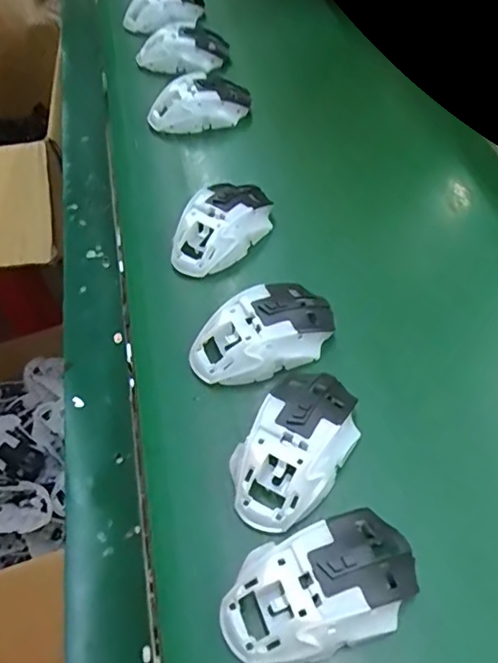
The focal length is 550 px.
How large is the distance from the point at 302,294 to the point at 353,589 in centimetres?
22.3

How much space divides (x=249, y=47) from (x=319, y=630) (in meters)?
0.693

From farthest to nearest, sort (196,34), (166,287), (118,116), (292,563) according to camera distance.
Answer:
(196,34) > (118,116) > (166,287) > (292,563)

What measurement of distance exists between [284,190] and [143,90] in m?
0.222

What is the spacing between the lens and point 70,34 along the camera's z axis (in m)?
0.798

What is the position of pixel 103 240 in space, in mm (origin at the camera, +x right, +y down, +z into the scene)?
(-136, -85, 510)

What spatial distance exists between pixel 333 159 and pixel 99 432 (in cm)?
41.4

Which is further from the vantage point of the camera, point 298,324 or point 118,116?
point 118,116

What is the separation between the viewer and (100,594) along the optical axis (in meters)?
0.328

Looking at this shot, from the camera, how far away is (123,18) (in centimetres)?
76.3

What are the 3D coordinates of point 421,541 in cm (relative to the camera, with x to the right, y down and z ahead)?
(13.1, 16.0, 41.7)

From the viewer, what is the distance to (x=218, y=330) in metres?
0.419

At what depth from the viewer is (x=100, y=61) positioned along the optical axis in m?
0.726

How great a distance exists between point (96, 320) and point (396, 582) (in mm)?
298

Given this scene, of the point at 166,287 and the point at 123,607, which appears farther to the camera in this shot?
the point at 166,287

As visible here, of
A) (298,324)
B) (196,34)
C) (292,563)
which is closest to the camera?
(292,563)

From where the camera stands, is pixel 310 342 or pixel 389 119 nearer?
pixel 310 342

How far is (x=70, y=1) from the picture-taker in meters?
0.851

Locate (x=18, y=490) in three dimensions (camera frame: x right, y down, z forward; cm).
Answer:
(-31.7, 21.8, 75.1)

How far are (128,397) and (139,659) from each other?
0.568ft

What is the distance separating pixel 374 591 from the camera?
0.306 m

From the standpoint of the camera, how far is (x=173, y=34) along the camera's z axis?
0.690m

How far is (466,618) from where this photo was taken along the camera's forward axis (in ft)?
1.315
